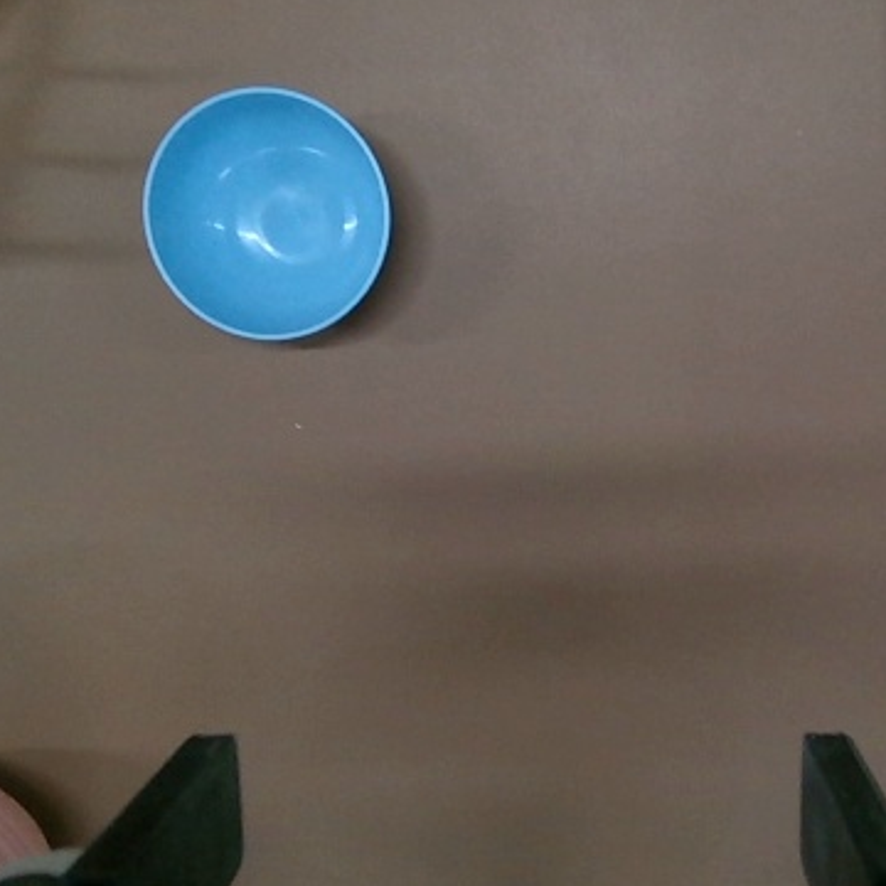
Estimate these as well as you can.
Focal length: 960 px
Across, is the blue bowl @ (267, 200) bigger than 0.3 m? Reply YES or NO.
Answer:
NO
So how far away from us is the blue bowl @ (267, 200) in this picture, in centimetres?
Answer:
55
